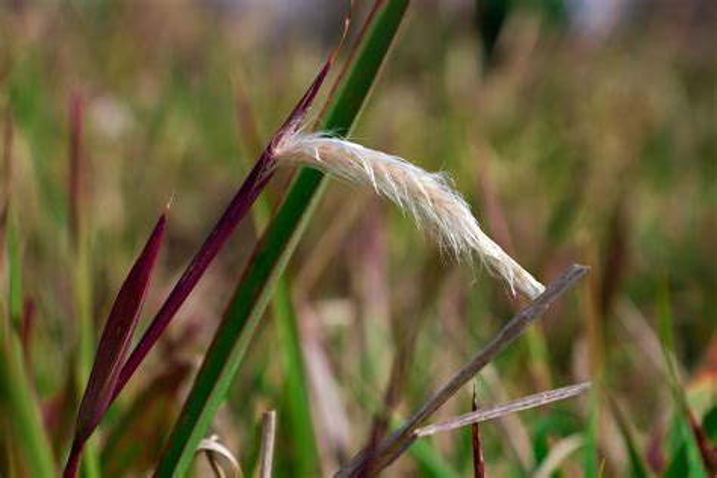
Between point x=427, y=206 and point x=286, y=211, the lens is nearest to point x=427, y=206.
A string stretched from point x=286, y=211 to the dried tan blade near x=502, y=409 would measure 9.7 cm.
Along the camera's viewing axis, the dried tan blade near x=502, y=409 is 43.9 cm out.
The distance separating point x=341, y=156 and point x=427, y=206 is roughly 2.6 cm.
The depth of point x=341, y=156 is 39.2 cm.
